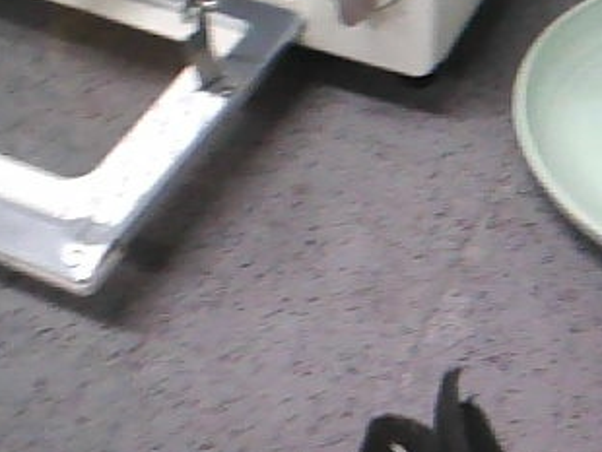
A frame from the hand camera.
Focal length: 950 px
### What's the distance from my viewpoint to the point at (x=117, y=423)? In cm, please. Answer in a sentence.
The depth of the point at (x=117, y=423) is 35.7 cm.

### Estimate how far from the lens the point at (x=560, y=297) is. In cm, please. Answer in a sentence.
Seen from the camera, the point at (x=560, y=297) lies at a depth of 37.4 cm.

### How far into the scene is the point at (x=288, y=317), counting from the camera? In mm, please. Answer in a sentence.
The z-distance from the camera to the point at (x=288, y=317) is 380 mm.

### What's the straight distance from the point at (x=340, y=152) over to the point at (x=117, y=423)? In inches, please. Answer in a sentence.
Measured point to point, the point at (x=340, y=152) and the point at (x=117, y=423) are 6.1 in apart.

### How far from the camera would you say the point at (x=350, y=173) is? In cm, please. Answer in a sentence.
The range from the camera to the point at (x=350, y=173) is 42.7 cm.

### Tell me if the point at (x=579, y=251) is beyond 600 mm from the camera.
No

